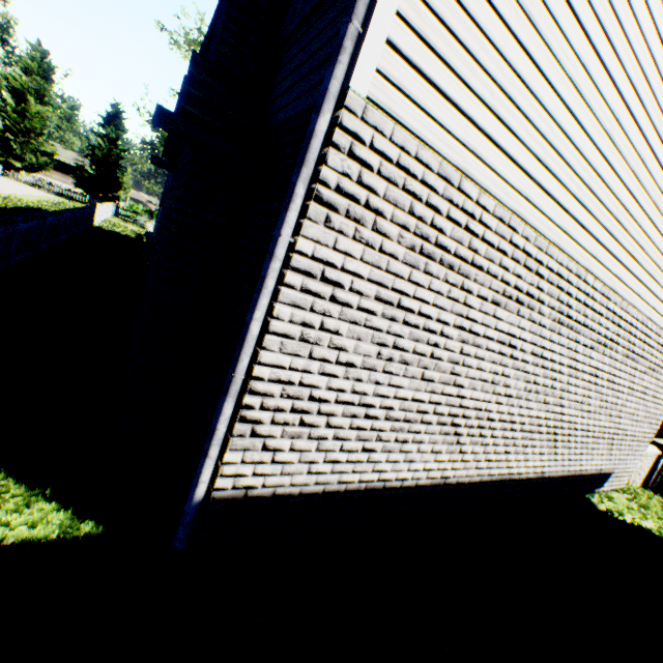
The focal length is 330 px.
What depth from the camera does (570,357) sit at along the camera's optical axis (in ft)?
15.0

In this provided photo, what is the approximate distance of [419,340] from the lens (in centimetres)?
305

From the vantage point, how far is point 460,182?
269cm

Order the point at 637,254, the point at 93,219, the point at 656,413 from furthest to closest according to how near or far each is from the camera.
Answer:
1. the point at 93,219
2. the point at 656,413
3. the point at 637,254

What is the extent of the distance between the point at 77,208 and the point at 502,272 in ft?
56.5

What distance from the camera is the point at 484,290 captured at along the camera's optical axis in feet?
10.7

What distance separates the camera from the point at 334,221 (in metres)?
2.27

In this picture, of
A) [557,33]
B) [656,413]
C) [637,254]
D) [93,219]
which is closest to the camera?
[557,33]

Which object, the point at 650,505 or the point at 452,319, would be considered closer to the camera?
the point at 452,319

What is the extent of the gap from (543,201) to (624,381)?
459 centimetres

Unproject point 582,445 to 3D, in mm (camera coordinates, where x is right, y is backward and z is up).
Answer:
(4476, -5906, -2040)

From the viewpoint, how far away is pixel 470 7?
224 cm

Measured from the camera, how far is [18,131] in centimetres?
3438

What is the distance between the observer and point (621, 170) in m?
3.71

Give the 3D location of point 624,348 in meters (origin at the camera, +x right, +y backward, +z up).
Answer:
(4.75, -5.38, -0.28)

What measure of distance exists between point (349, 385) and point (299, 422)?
510 millimetres

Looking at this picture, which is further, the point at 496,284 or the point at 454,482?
the point at 454,482

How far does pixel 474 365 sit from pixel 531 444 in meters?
2.34

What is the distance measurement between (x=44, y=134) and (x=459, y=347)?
50293 millimetres

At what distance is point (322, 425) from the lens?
282 cm

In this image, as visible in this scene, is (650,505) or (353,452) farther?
(650,505)

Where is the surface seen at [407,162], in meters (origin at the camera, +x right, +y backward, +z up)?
(0.55, -2.39, 1.22)

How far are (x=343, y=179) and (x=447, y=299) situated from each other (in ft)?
4.86
